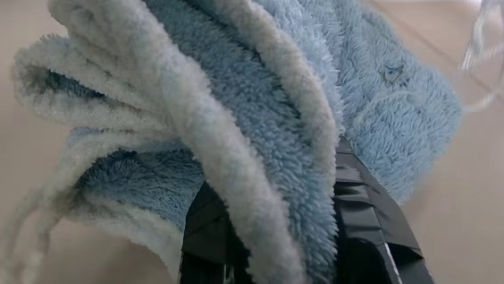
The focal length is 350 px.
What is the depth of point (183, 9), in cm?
6.3
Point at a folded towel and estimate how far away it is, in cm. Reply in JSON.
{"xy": [225, 63], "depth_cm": 6.0}
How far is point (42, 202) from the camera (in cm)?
8.2
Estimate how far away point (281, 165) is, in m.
0.06
